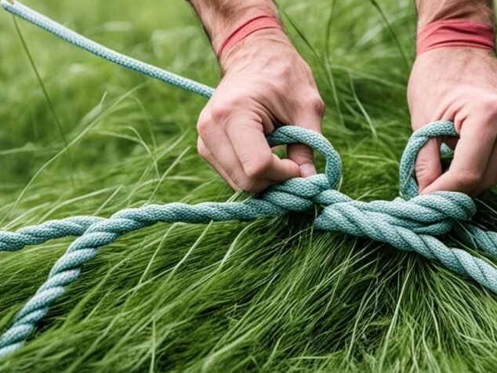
Prompt: What is the longest dimension of the red wristband located at (455,35)? Tell me briefly.
Response: Looks like 62 mm.

Prompt: For this image, determine the depth of the red wristband located at (455,35). Tell me briefly.
Response: The depth is 925 mm.

